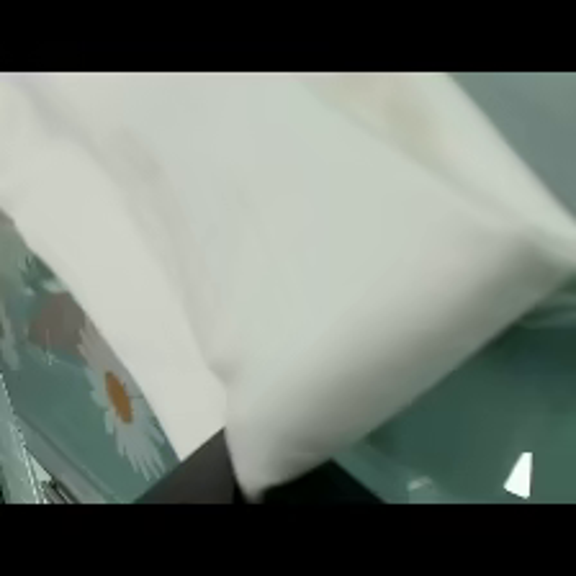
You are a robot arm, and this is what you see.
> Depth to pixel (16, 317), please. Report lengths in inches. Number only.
23.2
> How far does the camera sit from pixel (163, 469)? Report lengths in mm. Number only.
401
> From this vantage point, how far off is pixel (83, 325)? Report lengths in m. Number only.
0.435
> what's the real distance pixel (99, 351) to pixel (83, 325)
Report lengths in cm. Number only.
2.5
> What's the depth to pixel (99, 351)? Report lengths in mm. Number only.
425
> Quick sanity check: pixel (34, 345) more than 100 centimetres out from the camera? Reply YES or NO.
NO
